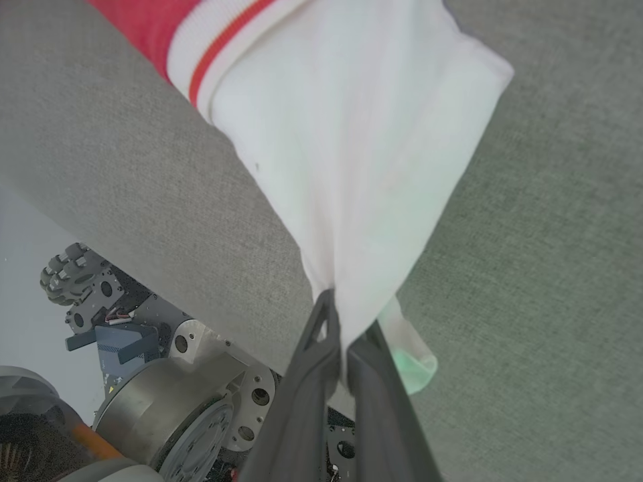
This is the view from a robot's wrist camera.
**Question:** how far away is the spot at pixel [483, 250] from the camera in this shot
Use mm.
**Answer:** roughly 111 mm

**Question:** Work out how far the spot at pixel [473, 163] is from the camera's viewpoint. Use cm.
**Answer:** roughly 10.5 cm

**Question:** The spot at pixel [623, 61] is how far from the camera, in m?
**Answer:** roughly 0.084 m

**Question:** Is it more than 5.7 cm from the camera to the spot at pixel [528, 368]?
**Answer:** yep

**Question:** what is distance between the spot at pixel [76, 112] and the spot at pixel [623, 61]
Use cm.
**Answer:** roughly 23.8 cm

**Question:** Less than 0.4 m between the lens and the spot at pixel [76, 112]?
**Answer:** yep

